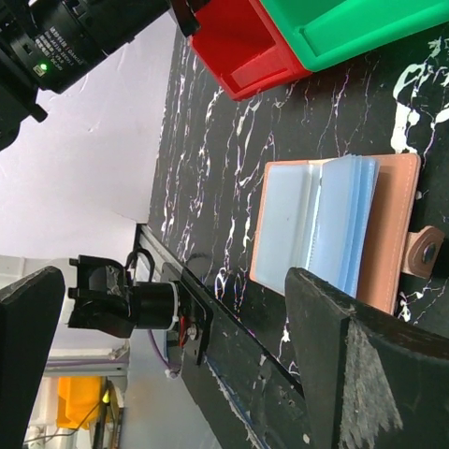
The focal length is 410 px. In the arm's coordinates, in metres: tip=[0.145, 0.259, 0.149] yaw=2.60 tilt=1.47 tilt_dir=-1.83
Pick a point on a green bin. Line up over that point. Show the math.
Green bin: at (330, 28)
Where the gripper would land: (444, 298)
Error right in the image ≈ 0.009 m (as if seen from straight overhead; perspective puts the point's pixel left of the landing spot)
Error up in the image ≈ 0.149 m
Image right, in the arm's axes = (cos(yaw), sin(yaw)) = (cos(2.60), sin(2.60)) = (-0.857, 0.516)
Image up, in the arm's axes = (-sin(yaw), cos(yaw)) = (-0.516, -0.857)
Move = error right × image right + error up × image up = 0.009 × (-0.857, 0.516) + 0.149 × (-0.516, -0.857) = (-0.085, -0.123) m
Target = tip + move = (0.145, 0.259) + (-0.085, -0.123) = (0.060, 0.136) m
Length of the move = √((-0.085)² + (-0.123)²) = 0.150 m
Already lined up (within 0.02 m)? 0.150 ≥ 0.02, so no
